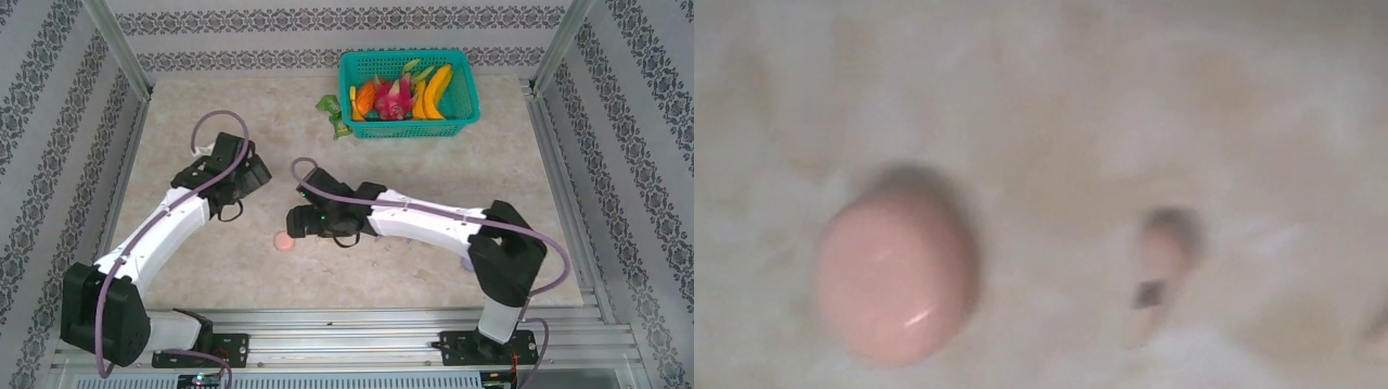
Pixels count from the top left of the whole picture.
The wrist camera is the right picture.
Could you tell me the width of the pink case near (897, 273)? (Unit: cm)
approx. 5.0 centimetres
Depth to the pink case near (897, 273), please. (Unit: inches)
approx. 9.3 inches
